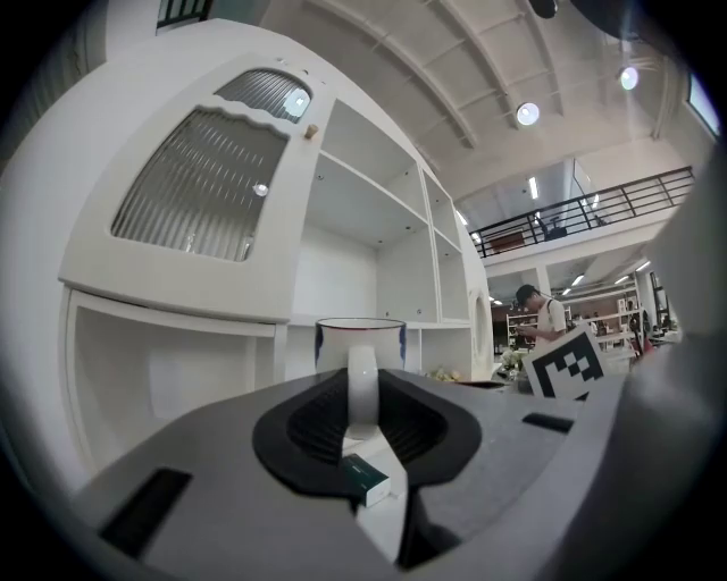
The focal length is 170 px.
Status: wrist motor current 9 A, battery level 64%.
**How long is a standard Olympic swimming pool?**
A standard Olympic swimming pool is 50 metres long.

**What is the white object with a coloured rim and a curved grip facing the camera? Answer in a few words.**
A white mug

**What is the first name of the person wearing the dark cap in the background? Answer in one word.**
Unknown

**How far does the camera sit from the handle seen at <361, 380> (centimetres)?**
~9.7 cm

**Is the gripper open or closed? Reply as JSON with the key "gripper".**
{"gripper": "open"}

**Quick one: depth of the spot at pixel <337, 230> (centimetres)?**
~55.6 cm

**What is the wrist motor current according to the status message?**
The wrist motor current is 9 A.

